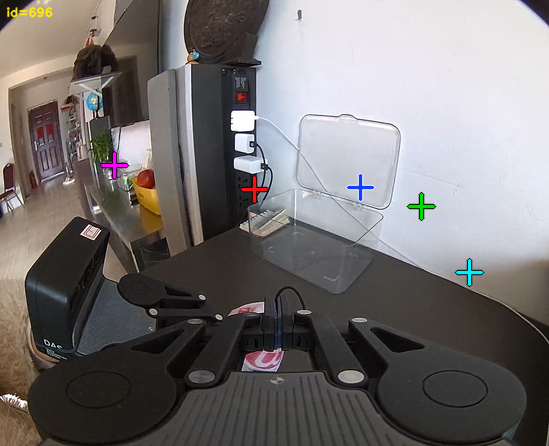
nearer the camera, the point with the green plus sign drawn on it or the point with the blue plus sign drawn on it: The point with the green plus sign drawn on it.
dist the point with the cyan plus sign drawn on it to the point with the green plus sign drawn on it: 19 cm.
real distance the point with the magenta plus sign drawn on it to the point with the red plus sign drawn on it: 166 cm.
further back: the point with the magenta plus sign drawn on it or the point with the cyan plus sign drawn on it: The point with the magenta plus sign drawn on it.
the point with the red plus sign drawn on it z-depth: 72 cm.
